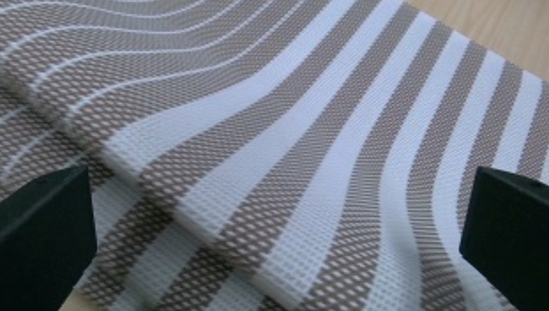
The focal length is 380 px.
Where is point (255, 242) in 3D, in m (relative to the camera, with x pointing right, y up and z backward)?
(-0.005, -0.021, -0.092)

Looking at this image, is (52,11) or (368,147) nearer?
(52,11)

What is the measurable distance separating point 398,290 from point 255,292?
0.037 m

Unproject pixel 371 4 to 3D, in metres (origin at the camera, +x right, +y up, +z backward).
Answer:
(0.059, 0.092, -0.238)

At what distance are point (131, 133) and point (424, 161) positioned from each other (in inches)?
5.24

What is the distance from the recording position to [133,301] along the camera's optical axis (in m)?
0.115

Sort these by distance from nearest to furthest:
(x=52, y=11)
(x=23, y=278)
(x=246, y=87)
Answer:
1. (x=23, y=278)
2. (x=52, y=11)
3. (x=246, y=87)

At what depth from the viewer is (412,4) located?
25.1 cm

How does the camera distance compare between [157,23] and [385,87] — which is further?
[385,87]

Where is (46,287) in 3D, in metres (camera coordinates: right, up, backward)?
(-0.040, -0.023, -0.064)

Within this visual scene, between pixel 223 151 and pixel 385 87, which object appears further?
pixel 385 87

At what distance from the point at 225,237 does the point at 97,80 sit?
0.186 feet

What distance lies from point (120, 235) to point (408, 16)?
212 millimetres

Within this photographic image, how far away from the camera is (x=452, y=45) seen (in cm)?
23.3

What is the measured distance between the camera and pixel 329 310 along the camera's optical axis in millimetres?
90

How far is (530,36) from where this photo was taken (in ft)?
0.862

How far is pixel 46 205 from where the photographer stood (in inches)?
2.51

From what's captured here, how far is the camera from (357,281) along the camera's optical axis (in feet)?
0.311

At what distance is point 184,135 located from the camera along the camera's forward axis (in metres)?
0.108

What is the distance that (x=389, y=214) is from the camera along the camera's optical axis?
0.127m

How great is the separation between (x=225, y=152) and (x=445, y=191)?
4.18 inches

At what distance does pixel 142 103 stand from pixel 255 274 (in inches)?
2.24

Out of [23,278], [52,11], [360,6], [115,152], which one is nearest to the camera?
[23,278]
